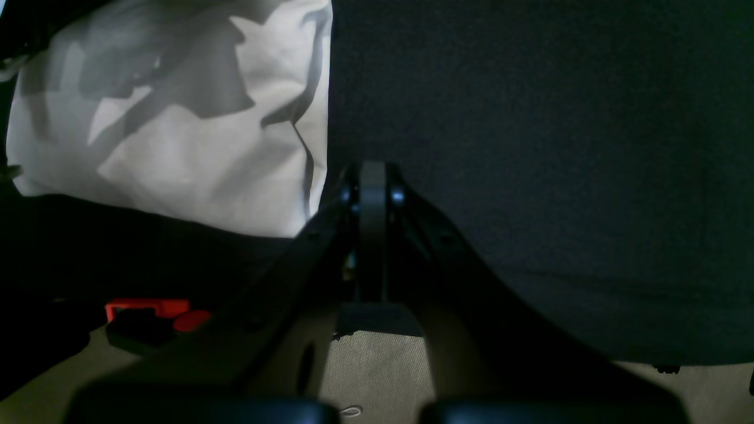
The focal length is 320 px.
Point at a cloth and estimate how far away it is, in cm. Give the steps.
Pixel: (168, 124)
Endpoints: (11, 109), (326, 119)
Span in pixels = √((326 - 11)² + (119 - 109)²) = 315 px
Physical span ≈ 20.1 cm
Distance from the camera = focal length × physical span / span in pixels = 320 × 20.1 / 315 = 20.4 cm
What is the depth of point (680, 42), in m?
0.169
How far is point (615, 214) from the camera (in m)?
0.193
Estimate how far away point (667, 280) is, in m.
0.200
